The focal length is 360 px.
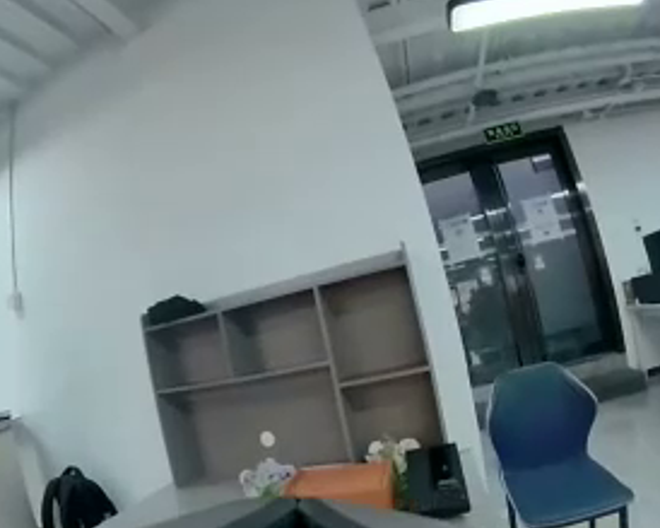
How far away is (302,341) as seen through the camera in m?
1.103

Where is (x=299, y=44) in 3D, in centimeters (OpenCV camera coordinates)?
(-9.8, -80.8, 124.8)

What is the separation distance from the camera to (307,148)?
117.8 cm

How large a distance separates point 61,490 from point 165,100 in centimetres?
163.5

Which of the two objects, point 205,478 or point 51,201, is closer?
point 205,478

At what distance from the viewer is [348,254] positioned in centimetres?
109.6

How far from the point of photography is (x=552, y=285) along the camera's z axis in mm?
3399

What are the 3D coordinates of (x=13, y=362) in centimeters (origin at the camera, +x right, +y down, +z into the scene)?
(-167.0, 47.7, 145.1)

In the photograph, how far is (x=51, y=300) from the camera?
1408 millimetres

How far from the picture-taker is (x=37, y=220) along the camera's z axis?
1.506 m

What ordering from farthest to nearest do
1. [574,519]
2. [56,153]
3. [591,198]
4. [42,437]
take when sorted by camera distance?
[591,198] → [56,153] → [42,437] → [574,519]

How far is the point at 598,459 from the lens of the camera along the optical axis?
1.917 meters

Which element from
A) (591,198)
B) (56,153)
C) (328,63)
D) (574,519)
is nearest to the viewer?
(574,519)

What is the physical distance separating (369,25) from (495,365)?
3.128 m

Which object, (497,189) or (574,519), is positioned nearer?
(574,519)

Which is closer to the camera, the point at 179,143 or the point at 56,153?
the point at 179,143

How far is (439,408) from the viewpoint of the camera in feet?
2.842

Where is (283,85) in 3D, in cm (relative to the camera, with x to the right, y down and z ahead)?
(-15.8, -63.7, 123.6)

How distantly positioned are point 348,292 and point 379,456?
482 mm

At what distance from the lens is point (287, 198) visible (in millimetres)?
1169

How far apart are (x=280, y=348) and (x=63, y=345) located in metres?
1.076

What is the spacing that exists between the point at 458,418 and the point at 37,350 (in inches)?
73.05

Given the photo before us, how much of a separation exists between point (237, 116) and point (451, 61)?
6.838ft
